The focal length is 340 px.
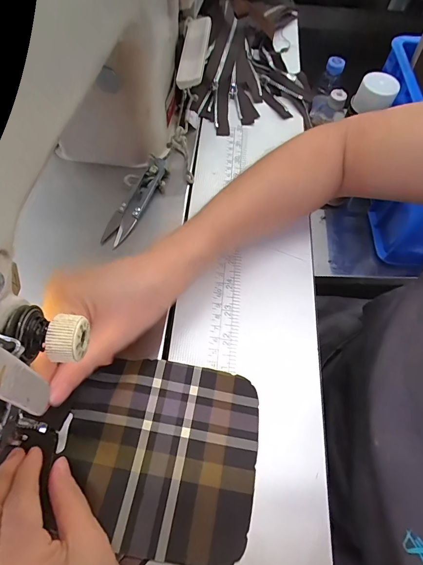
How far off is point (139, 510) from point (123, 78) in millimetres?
316

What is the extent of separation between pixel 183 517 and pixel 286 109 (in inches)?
16.65

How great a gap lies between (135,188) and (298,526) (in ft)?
1.01

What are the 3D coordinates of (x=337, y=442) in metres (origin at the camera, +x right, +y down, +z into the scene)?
(0.131, 0.166, 0.357)

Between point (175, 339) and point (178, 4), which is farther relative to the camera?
point (178, 4)

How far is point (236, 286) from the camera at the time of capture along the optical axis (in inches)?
11.84

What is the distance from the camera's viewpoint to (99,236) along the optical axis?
1.051ft

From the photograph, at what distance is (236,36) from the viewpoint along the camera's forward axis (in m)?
0.45

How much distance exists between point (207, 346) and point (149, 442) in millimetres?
80

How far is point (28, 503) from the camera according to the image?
0.603 ft

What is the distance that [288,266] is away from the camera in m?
0.31

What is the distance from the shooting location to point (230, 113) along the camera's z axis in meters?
0.41

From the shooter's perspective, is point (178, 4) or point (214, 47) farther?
point (214, 47)

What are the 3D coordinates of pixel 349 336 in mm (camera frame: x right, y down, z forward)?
(174, 69, 435)

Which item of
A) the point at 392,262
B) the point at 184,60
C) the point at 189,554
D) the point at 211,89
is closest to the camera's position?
the point at 189,554

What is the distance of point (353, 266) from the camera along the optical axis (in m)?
0.62

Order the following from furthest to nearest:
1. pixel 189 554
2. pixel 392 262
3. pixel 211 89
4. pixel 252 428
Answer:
1. pixel 392 262
2. pixel 211 89
3. pixel 252 428
4. pixel 189 554

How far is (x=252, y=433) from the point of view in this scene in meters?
0.24

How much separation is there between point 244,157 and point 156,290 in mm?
216

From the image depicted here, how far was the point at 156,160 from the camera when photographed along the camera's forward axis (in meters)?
0.34

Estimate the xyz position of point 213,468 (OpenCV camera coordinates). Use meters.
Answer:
(0.001, 0.126, 0.233)

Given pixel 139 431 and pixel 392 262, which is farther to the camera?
pixel 392 262

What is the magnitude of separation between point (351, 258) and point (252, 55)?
1.206 ft
